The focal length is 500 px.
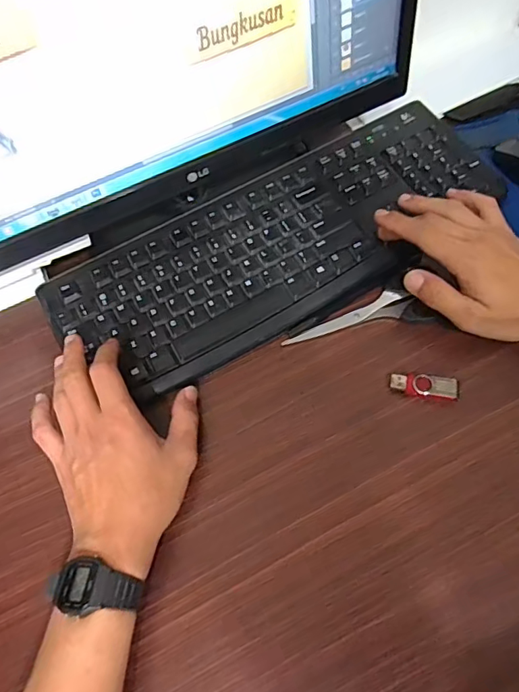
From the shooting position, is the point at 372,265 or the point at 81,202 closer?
the point at 81,202

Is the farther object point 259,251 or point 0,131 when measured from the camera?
point 259,251

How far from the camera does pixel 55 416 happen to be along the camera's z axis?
1.264 feet

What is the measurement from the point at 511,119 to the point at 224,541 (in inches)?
21.30

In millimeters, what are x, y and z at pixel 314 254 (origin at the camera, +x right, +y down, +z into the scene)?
(51, -85, 461)

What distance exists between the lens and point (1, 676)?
0.33 m

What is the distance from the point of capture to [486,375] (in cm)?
40.3

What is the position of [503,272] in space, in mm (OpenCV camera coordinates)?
(193, -58, 391)

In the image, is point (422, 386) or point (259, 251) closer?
point (422, 386)

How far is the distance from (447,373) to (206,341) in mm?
206

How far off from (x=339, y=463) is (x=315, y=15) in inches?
13.65

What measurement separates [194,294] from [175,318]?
0.092ft

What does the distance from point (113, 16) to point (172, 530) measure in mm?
356

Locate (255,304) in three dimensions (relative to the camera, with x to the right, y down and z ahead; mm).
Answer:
(-4, -38, 446)

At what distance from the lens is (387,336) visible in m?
0.43

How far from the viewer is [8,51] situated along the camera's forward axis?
31.3 centimetres

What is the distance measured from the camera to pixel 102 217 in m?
0.45

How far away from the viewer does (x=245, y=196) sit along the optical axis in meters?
0.49

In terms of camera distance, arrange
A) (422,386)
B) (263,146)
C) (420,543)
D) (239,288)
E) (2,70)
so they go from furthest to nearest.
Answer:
(263,146) → (239,288) → (422,386) → (420,543) → (2,70)

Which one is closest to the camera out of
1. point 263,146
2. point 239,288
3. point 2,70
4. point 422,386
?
point 2,70

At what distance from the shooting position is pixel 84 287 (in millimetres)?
459

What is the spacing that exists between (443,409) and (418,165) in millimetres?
256

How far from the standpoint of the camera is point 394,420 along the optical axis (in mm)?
402
